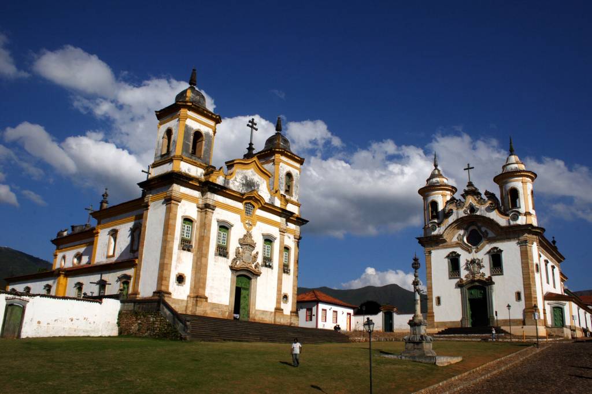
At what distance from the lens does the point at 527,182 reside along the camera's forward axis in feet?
145

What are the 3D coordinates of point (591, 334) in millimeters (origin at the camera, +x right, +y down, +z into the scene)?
(27825, 12920, 48500)

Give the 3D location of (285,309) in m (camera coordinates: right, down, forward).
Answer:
(-0.74, 7.76, 35.59)

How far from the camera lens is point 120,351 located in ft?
60.7

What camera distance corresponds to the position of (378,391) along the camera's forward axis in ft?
49.6

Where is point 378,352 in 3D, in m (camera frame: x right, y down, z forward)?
(3.83, 7.24, 23.94)

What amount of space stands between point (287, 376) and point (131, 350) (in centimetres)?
641

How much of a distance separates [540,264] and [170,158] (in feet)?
103

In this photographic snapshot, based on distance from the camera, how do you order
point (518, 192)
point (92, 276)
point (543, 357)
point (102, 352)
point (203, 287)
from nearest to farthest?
point (102, 352) → point (543, 357) → point (203, 287) → point (92, 276) → point (518, 192)

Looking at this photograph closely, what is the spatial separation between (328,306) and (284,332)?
23.5 m

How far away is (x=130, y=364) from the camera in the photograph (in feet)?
52.7

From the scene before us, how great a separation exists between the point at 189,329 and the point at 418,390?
39.5 feet

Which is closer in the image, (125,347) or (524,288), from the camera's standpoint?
(125,347)

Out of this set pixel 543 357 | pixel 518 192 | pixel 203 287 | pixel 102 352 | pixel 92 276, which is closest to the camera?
pixel 102 352

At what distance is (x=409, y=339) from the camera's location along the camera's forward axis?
2202 cm

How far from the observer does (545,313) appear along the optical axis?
1607 inches

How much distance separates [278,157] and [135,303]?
51.9 feet

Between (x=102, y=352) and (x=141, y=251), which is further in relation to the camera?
(x=141, y=251)

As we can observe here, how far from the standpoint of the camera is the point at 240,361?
17.8 m

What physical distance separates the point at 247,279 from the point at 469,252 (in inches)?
836

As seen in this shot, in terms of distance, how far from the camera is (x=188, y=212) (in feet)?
99.9

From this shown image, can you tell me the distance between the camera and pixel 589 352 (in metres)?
25.0

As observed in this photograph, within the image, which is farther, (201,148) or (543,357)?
(201,148)
